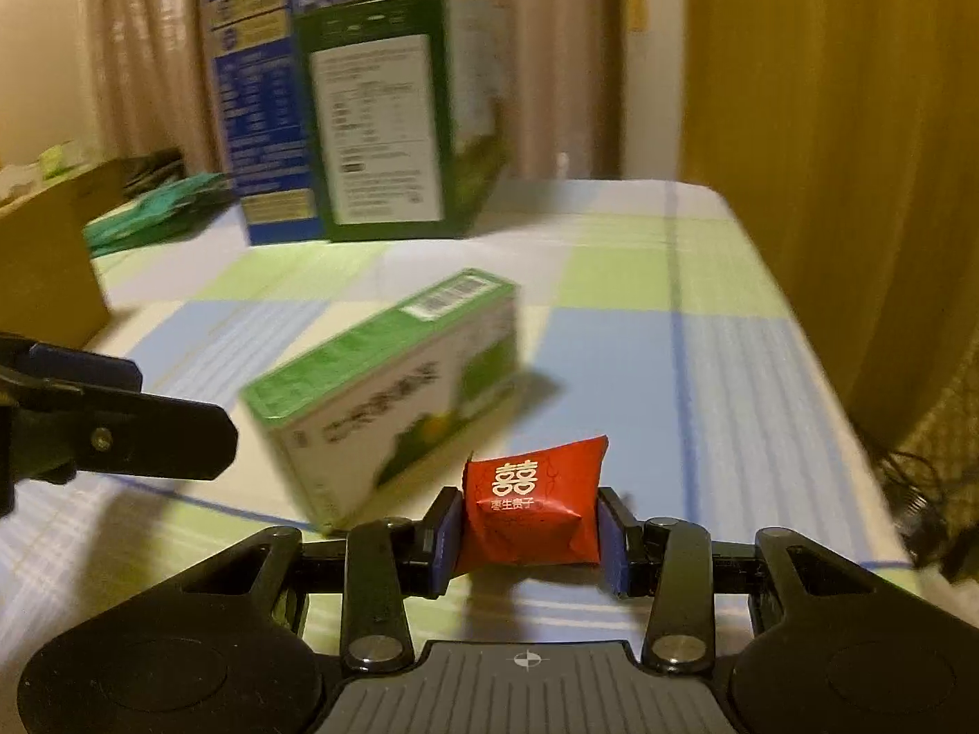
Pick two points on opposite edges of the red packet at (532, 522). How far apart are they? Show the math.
Real span ≈ 3.1 cm
Edge pixels: (527, 454), (536, 564)
Span in the image = sqrt((536 - 527)^2 + (564 - 454)^2) = 110 px
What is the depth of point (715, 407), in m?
0.231
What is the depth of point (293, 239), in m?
0.430
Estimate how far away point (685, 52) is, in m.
0.439
